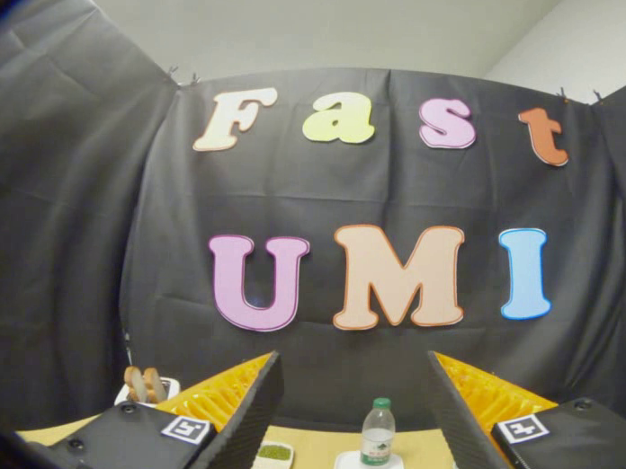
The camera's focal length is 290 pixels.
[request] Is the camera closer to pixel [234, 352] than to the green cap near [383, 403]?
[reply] No.
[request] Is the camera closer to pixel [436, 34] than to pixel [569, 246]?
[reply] No.
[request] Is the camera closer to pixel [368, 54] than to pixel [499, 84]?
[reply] No.
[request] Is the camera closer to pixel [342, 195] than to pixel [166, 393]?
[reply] No.
